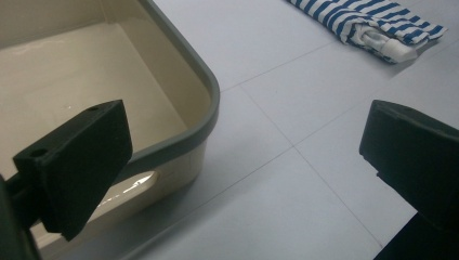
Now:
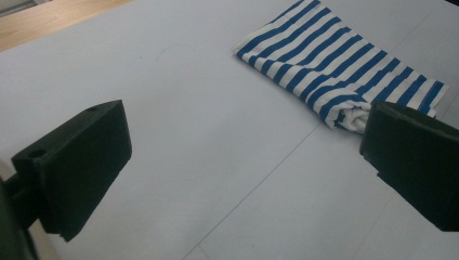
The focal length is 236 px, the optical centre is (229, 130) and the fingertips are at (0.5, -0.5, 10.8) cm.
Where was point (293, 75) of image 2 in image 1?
[320, 4]
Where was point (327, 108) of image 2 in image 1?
[342, 24]
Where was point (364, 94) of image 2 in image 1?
[372, 17]
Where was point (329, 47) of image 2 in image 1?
out of view
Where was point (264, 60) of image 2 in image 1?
out of view
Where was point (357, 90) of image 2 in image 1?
[368, 15]
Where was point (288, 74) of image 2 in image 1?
[316, 4]
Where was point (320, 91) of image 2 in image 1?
[339, 14]
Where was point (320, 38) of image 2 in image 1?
out of view
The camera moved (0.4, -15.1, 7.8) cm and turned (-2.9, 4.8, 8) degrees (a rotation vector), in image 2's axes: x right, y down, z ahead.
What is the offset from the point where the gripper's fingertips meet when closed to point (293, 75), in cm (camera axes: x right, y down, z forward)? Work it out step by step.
Same point in image 1: (320, 4)
Lens distortion: small
Without the rotation = (320, 4) rotated by (2.9, -4.8, -8) degrees = (281, -19)
Disparity in y = -19 - 75 = -94 px
Pixels from centre = -19 - 130 = -149 px
Depth = (focal length × move down - pixels from centre × move ahead) / disparity = (236 × (-15.1) - (-149) × 7.8) / (-94) = (-3563.6 - (-1162.2)) / (-94) = -2401.4 / (-94) = 25.5 cm
Right of the camera = (x - centre x) × depth / focal length = (293 - 229) × 25.5 / 236 = 6.9 cm
Down from the camera = (y - centre y) × depth / focal length = (75 - 130) × 25.5 / 236 = -5.9 cm
From the fingertips = (right, down, depth) - fingertips = (6.9, -5.9, 25.5) - (0.5, -0.5, 10.8) = (6.4, -5.4, 14.7) cm
Would the fingertips close on that exact spot? no
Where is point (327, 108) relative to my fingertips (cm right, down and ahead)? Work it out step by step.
Same point in image 1: (342, 24)
Lens distortion: small
Without the rotation = (342, 24) rotated by (2.9, -4.8, -8) degrees = (305, 0)
Disparity in y = 0 - 108 = -108 px
Pixels from centre = 0 - 130 = -130 px
Depth = (focal length × move down - pixels from centre × move ahead) / disparity = (236 × (-15.1) - (-130) × 7.8) / (-108) = (-3563.6 - (-1014)) / (-108) = -2549.6 / (-108) = 23.6 cm
Right of the camera = (x - centre x) × depth / focal length = (327 - 229) × 23.6 / 236 = 9.8 cm
Down from the camera = (y - centre y) × depth / focal length = (108 - 130) × 23.6 / 236 = -2.2 cm
From the fingertips = (right, down, depth) - fingertips = (9.8, -2.2, 23.6) - (0.5, -0.5, 10.8) = (9.3, -1.7, 12.8) cm
Would the fingertips close on that exact spot? no
